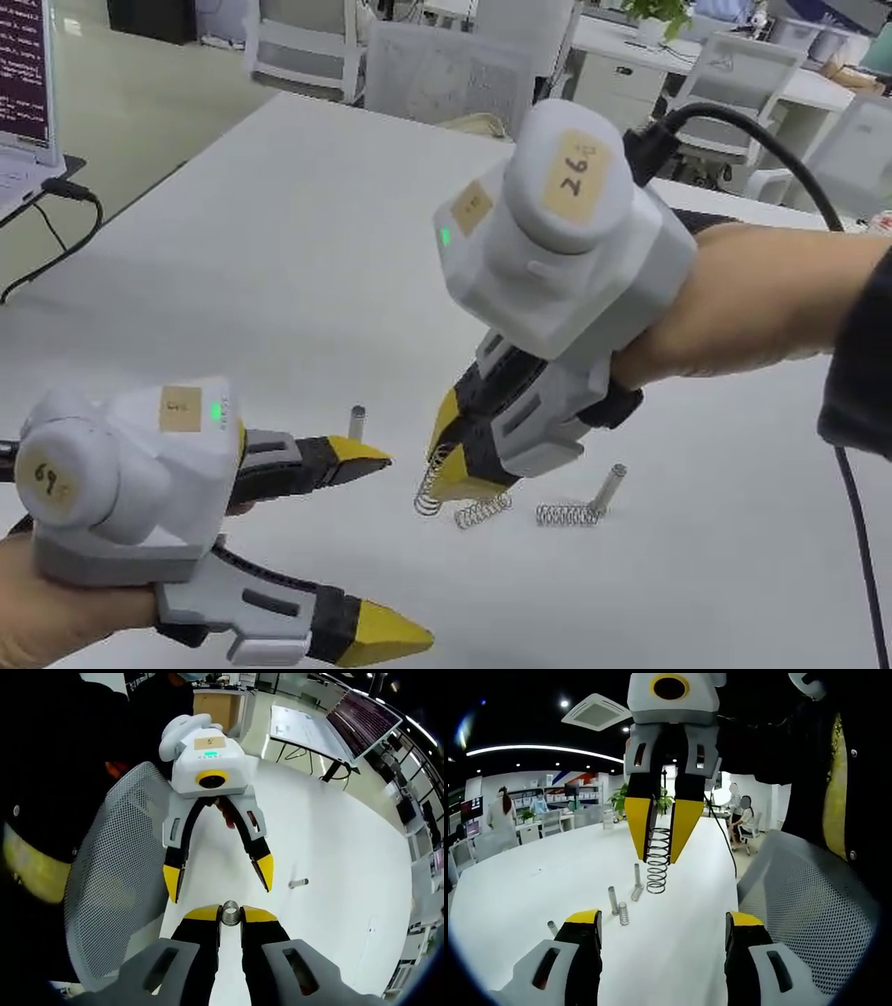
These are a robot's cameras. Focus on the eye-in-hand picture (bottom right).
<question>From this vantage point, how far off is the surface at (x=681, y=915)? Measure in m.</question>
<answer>0.25m</answer>
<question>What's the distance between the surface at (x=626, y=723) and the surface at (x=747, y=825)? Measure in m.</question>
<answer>3.79m</answer>
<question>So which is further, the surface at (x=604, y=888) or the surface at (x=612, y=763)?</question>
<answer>the surface at (x=612, y=763)</answer>
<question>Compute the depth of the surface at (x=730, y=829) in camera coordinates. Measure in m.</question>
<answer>3.08m</answer>
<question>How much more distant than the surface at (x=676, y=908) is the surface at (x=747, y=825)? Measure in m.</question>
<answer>2.44m</answer>
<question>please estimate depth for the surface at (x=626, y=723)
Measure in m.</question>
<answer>2.65m</answer>
